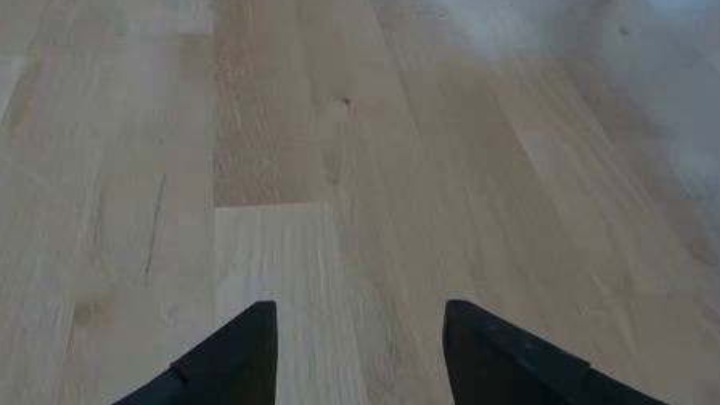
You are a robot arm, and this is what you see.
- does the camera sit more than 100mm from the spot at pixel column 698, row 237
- Yes.
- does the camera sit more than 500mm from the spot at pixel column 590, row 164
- No.
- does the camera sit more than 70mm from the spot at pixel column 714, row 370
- Yes.
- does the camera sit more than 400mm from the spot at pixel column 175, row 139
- No.
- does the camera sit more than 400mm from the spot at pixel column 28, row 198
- No.
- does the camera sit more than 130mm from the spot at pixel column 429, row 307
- Yes.
